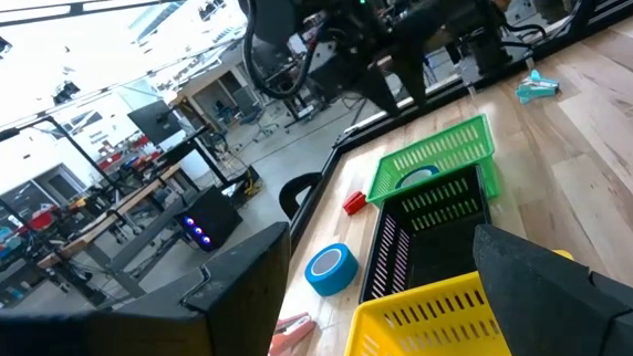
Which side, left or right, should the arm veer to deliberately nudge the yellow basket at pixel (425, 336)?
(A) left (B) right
(B)
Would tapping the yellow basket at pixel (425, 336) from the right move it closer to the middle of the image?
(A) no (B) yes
(B)
